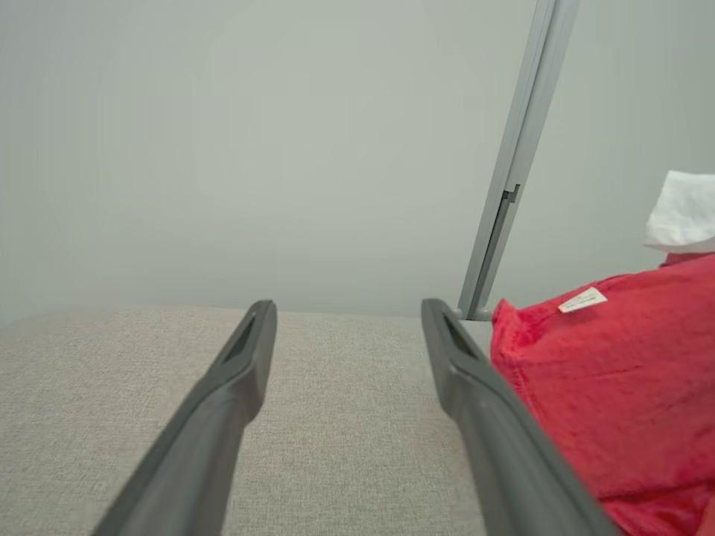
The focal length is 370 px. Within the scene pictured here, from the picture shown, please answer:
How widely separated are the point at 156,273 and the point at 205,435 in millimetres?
718

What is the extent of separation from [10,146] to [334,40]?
551mm

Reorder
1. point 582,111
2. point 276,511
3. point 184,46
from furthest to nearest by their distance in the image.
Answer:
1. point 582,111
2. point 184,46
3. point 276,511

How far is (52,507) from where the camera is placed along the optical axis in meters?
0.193

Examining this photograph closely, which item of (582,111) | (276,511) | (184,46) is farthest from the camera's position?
(582,111)

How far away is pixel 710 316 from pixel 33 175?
869 mm

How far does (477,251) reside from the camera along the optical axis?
730 mm

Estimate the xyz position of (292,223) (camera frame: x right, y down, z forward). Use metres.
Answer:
(-0.118, -0.080, 0.673)

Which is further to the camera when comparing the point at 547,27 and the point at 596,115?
the point at 596,115

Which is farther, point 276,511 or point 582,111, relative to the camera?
point 582,111

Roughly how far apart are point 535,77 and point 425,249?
34.2cm

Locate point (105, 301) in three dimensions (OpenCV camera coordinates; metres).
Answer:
(-0.486, 0.064, 0.698)

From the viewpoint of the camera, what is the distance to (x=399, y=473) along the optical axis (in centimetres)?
23.5

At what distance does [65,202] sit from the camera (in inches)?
24.60

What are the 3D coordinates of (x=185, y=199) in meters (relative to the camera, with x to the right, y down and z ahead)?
(-0.298, -0.118, 0.641)

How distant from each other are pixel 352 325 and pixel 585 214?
1.859 ft

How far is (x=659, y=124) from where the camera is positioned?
0.654m

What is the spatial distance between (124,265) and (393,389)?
600 mm

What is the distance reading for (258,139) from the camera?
0.613m

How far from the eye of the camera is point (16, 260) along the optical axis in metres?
0.659

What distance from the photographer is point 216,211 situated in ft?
2.143

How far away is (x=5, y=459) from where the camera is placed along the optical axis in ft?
0.712

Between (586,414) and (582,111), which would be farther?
(582,111)
